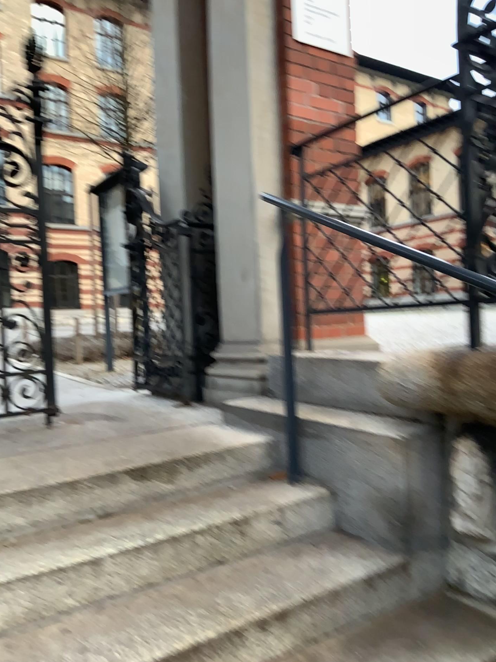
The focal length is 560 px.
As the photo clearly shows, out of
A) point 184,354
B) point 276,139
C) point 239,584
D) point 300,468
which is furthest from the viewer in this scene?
point 184,354

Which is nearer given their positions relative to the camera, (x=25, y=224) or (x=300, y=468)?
(x=300, y=468)

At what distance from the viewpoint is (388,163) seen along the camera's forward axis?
91.5 inches

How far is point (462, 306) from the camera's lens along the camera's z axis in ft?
6.72

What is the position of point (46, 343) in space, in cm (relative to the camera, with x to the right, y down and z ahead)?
(-103, 7, 289)

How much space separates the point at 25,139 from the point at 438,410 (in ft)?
7.65

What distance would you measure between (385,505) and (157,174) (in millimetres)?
2714

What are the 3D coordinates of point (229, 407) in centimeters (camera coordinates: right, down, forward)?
(-9, 36, 268)

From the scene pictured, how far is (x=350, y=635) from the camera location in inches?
64.2

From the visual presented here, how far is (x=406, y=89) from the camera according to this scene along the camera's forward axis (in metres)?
2.25

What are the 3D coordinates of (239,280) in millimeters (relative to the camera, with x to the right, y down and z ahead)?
(-45, -276, 3072)

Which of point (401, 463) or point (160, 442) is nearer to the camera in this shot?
point (401, 463)

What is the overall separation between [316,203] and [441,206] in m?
1.02

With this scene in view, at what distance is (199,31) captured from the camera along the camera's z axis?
3.56 m

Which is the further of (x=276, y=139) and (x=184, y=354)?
(x=184, y=354)

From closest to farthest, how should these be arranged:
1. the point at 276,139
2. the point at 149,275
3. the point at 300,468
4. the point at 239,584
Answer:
the point at 239,584, the point at 300,468, the point at 276,139, the point at 149,275

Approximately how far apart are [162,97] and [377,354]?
239 cm

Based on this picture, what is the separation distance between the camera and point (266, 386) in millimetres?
2792

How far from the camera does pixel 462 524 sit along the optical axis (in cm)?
179

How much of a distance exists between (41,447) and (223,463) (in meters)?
0.76

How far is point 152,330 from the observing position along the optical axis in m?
3.80

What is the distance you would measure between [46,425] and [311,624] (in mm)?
1645

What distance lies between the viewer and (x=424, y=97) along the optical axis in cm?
216
